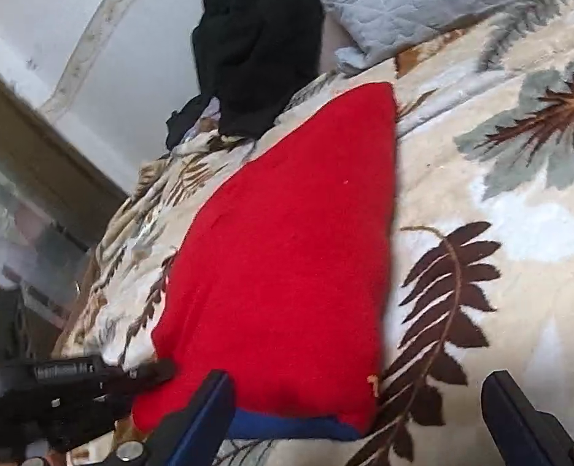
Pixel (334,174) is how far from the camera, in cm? 25.9 cm
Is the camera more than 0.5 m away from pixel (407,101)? No
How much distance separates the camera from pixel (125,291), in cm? 59.0 cm
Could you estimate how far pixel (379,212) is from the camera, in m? 0.241 m
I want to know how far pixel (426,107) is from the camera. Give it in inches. 12.9 in
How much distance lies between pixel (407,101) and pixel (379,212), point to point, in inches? 7.4 in
